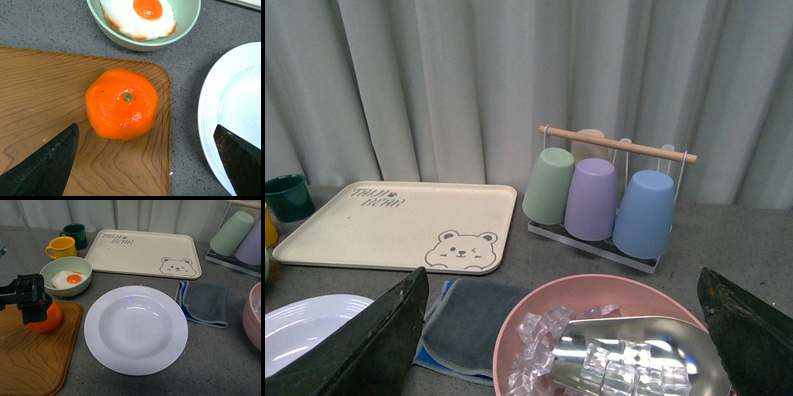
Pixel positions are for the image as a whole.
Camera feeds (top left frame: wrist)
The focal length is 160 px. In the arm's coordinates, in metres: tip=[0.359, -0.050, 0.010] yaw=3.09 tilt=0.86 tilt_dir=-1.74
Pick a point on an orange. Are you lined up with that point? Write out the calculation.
Orange: at (121, 104)
Spot straight below the gripper: (133, 138)
Gap right in the image: about -0.012 m
Gap up in the image: about 0.027 m
Image right, in the arm's axes = (cos(yaw), sin(yaw)) = (cos(3.09), sin(3.09)) = (-0.999, 0.052)
Image up, in the arm's axes = (-sin(yaw), cos(yaw)) = (-0.052, -0.999)
Move = gap right * image right + gap up * image up = -0.012 * (-0.999, 0.052) + 0.027 * (-0.052, -0.999) = (0.011, -0.028) m
Target = tip + move = (0.359, -0.050) + (0.011, -0.028) = (0.370, -0.078) m
Distance to move = sqrt(0.011^2 + (-0.028)^2) = 0.030 m
Lined up (within 0.02 m)? 0.030 >= 0.02, so no
